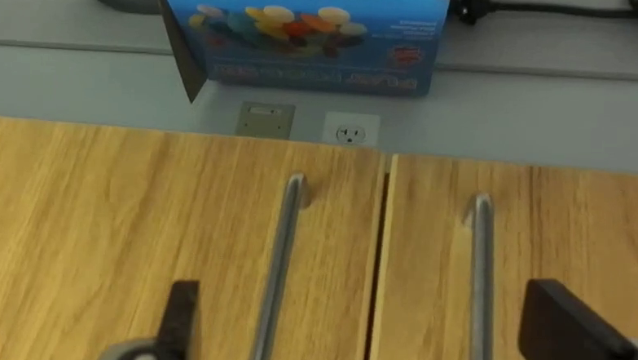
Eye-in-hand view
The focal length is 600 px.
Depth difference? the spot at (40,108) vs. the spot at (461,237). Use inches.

About 19.9 inches

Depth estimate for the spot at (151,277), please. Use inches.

About 10.6 inches

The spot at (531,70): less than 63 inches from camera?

Yes

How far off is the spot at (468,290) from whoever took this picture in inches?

About 10.4 inches

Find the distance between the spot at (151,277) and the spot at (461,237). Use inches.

About 5.6 inches

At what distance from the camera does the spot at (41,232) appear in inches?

About 11.1 inches

